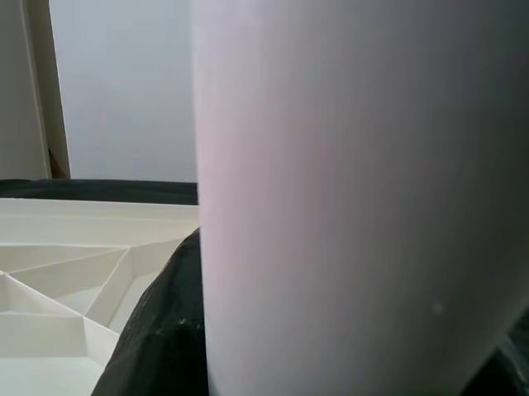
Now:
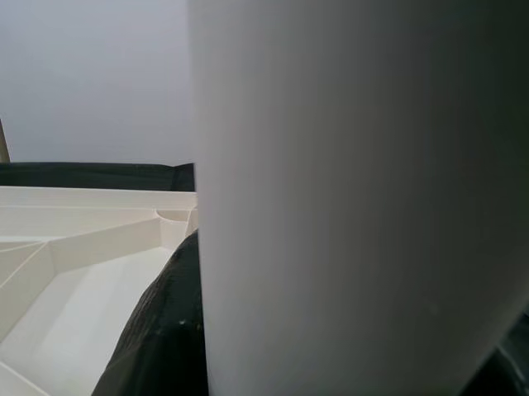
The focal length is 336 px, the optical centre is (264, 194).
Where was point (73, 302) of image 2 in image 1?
hidden
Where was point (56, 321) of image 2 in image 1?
hidden
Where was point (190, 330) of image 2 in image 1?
on the gripper
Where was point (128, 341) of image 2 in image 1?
on the gripper
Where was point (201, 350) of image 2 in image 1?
on the gripper
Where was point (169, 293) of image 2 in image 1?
on the gripper
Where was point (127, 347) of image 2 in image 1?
on the gripper
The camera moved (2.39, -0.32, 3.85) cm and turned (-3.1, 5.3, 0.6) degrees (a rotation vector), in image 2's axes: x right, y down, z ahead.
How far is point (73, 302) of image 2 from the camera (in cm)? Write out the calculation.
Match in image 1: hidden, so can't triangulate
Depth ≈ 26.0 cm
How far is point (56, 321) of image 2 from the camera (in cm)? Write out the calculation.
Match in image 1: hidden, so can't triangulate
Depth ≈ 24.1 cm
